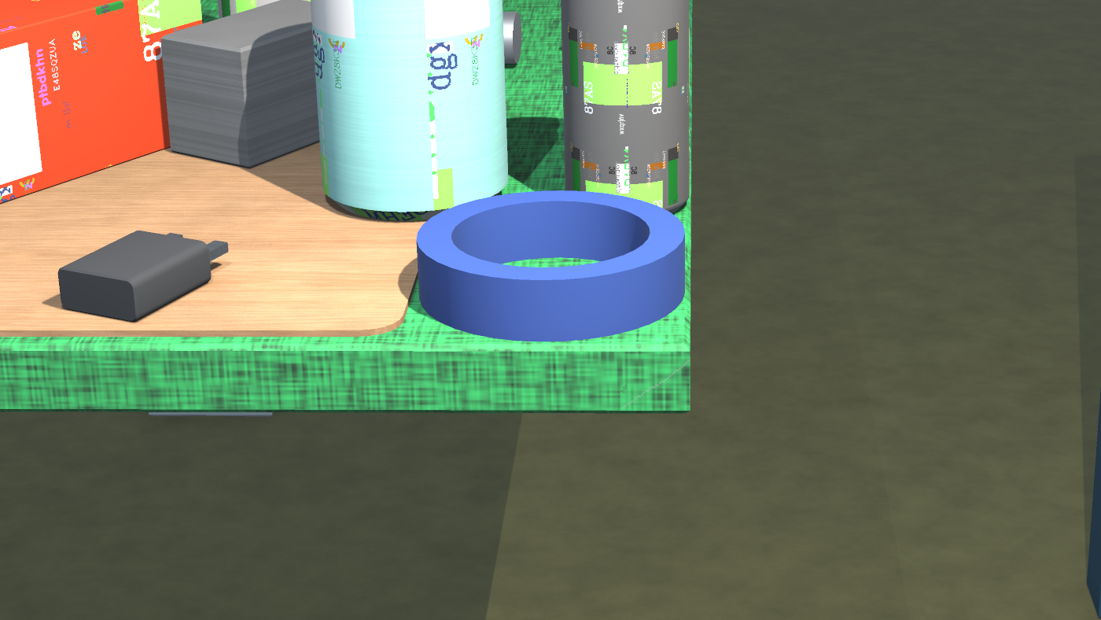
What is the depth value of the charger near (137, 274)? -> around 820 millimetres
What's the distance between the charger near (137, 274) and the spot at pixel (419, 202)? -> around 141 millimetres
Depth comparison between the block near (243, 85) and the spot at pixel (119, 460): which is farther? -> the spot at pixel (119, 460)
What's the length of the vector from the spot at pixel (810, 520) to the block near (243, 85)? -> around 1797 millimetres
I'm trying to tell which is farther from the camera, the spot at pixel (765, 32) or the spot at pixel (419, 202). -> the spot at pixel (765, 32)
